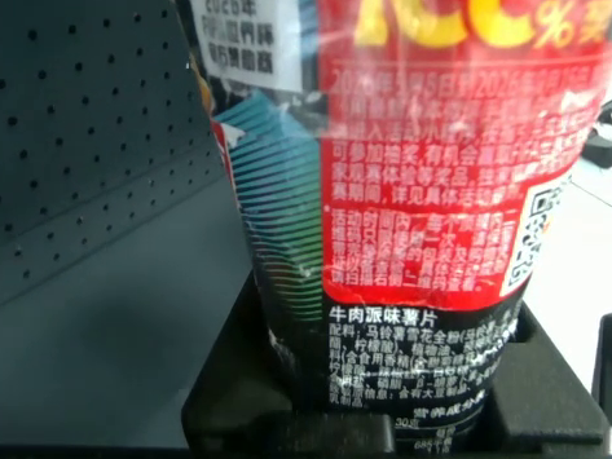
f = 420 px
Depth estimate for point (x=23, y=402), please. (Unit: cm) Digits only. -> 28.3
Going by depth from the camera, is point (x=180, y=294) the nearer one relative to point (x=104, y=401)? True or false? -> false
What's the z-distance of point (x=174, y=353) from the camera (cm)? Digits only. -> 33.0
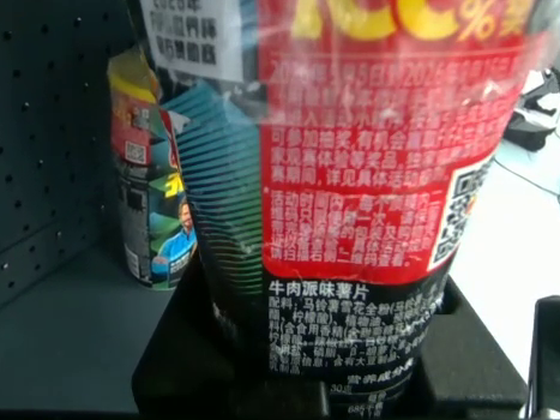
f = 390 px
Depth estimate for point (x=131, y=93), please. (Unit: cm) Digits only. -> 24.5
Going by depth from the camera, is point (x=88, y=226) the nearer one relative to point (x=118, y=70)? True or false? -> false
What's the z-distance of point (x=107, y=370) from the camera (cm)? Digits only. -> 30.7
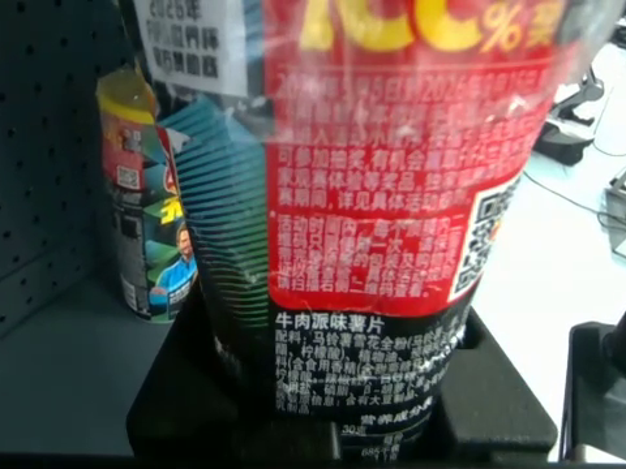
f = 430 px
Depth estimate for point (x=68, y=220), please. (Unit: cm) Digits only. -> 33.7
What's the z-distance of point (x=120, y=444) from the camera (cm)? Digits only. -> 28.9
